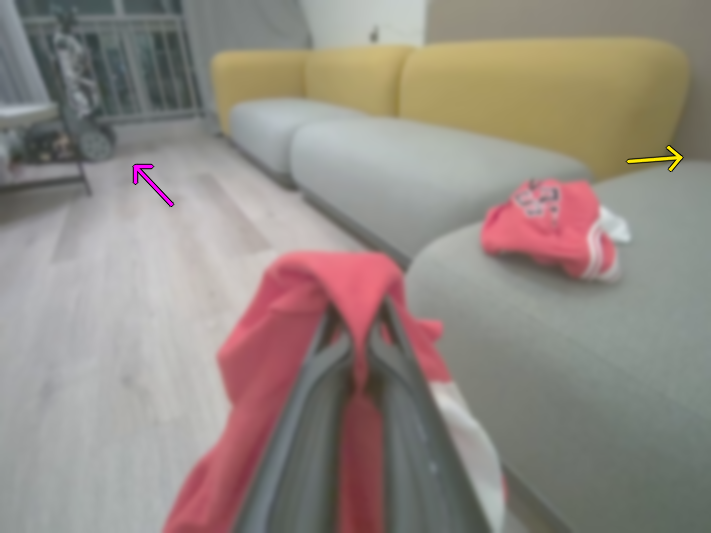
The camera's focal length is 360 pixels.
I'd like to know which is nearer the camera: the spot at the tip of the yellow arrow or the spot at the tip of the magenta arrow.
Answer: The spot at the tip of the yellow arrow
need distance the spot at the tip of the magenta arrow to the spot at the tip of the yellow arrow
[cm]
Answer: 291 cm
